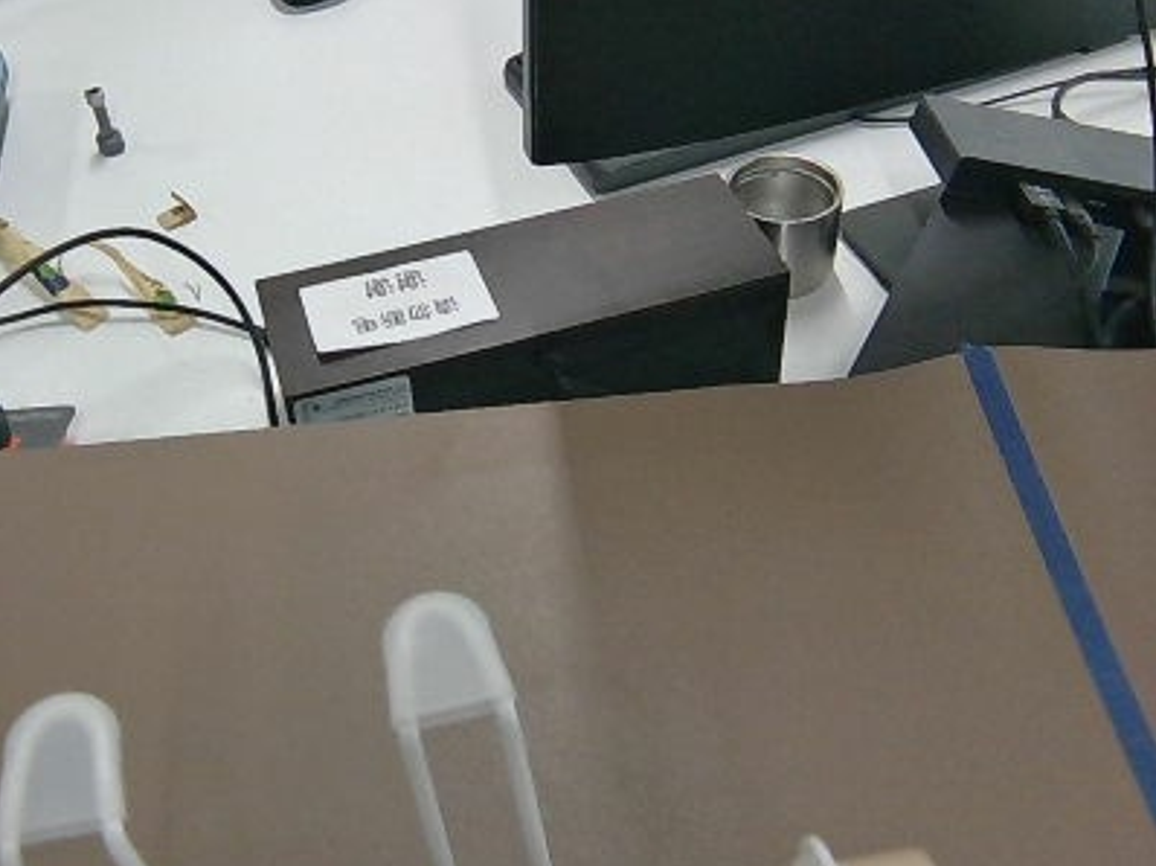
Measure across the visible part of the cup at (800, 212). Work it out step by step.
True size ≈ 6.8 cm
Endpoints: (767, 154), (832, 267)
Size in the image = √((832 − 767)² + (267 − 154)²) = 130 px
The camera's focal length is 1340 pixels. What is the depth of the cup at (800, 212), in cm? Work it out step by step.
Distance from the camera = focal length × true size / size in the image = 1340 × 6.8 / 130 = 70.1 cm
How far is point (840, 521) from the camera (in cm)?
43.9
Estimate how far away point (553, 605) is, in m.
0.423
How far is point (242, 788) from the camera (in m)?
0.385
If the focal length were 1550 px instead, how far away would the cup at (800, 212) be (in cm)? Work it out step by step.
Distance from the camera = focal length × true size / size in the image = 1550 × 6.8 / 130 = 81.1 cm
